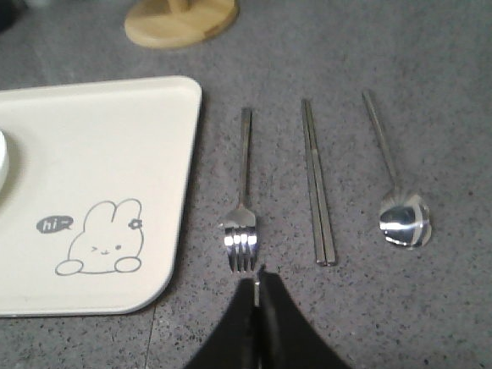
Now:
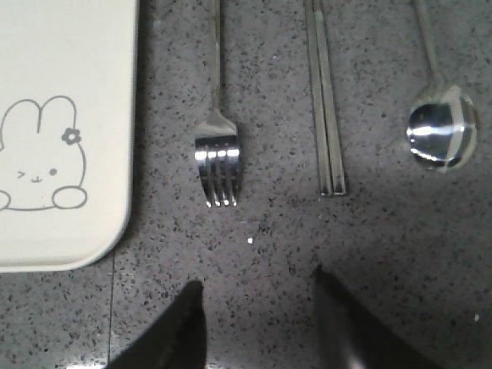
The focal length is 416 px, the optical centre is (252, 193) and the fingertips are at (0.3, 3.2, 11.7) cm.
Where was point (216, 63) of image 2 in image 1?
[242, 180]
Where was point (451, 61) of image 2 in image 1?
[409, 179]
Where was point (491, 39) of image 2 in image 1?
[437, 166]
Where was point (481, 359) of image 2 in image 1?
out of view
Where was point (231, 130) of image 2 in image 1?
[251, 219]
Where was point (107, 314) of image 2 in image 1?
[144, 352]
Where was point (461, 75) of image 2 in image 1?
[417, 188]
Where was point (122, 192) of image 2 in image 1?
[167, 261]
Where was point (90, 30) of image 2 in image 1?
[158, 160]
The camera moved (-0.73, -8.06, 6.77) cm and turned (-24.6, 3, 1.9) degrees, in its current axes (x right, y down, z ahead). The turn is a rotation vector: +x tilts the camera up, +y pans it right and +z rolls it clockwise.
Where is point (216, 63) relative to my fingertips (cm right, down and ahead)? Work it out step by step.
Same point in image 1: (242, 180)
Lens distortion: small
Without the rotation = (242, 180) rotated by (24.6, -3, -1.9) degrees = (214, -13)
Parallax in y = -13 - 63 = -76 px
Pixels from centre = -13 - 193 = -206 px
Depth = (focal length * move down - pixels from centre * move ahead) / parallax = (416 * (-8.06) - (-206) * 6.77) / (-76) = (-3352.96 - (-1394.62)) / (-76) = -1958.34 / (-76) = 25.8 cm
Right of the camera = (x - centre x) * depth / focal length = (216 - 252) * 25.8 / 416 = -2.2 cm
Down from the camera = (y - centre y) * depth / focal length = (63 - 193) * 25.8 / 416 = -8.1 cm
From the fingertips = (right, down, depth) - fingertips = (-2.2, -8.1, 25.8) - (0.3, 3.2, 11.7) = (-2.5, -11.3, 14.1) cm
If I closed now, would that point be between the fingertips? no
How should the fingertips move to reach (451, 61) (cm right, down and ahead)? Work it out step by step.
Same point in image 1: (409, 179)
Lens distortion: small
Without the rotation = (409, 179) rotated by (24.6, -3, -1.9) degrees = (397, -18)
Parallax in y = -18 - 61 = -79 px
Pixels from centre = -18 - 193 = -211 px
Depth = (focal length * move down - pixels from centre * move ahead) / parallax = (416 * (-8.06) - (-211) * 6.77) / (-79) = (-3352.96 - (-1428.47)) / (-79) = -1924.49 / (-79) = 24.4 cm
Right of the camera ≈ 11.5 cm
Down from the camera ≈ -7.6 cm
From the fingertips = (right, down, depth) - fingertips = (11.5, -7.6, 24.4) - (0.3, 3.2, 11.7) = (11.2, -10.8, 12.7) cm
If I closed now, would that point be between the fingertips? no
